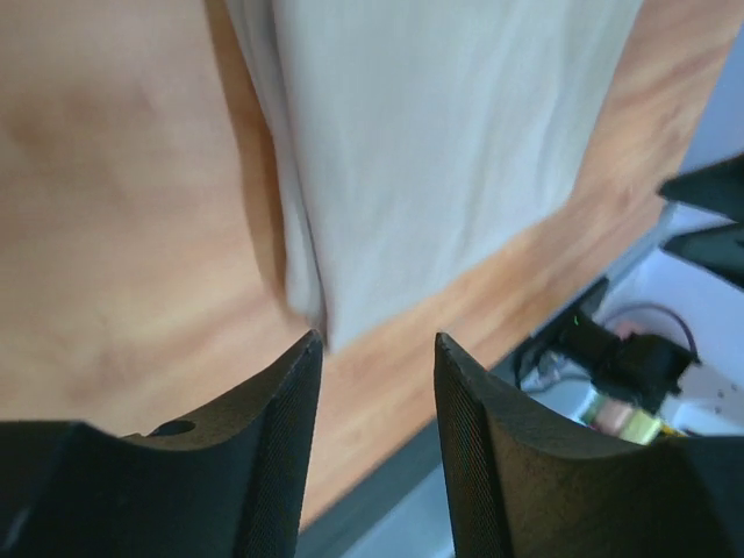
What forward distance along the gripper's axis separates the fingertips from the beige cloth @ (433, 121)? [cm] Just the number.
Answer: 11.2
Left/right offset of the beige cloth @ (433, 121) with respect to the end effector? [cm]
Answer: 2.5 right
If the gripper were to line up with the black strip @ (355, 514), would it shift left or right?
Answer: left
From this vantage point, how far off is the black strip @ (355, 514)? [cm] Just the number.
Answer: 45.0
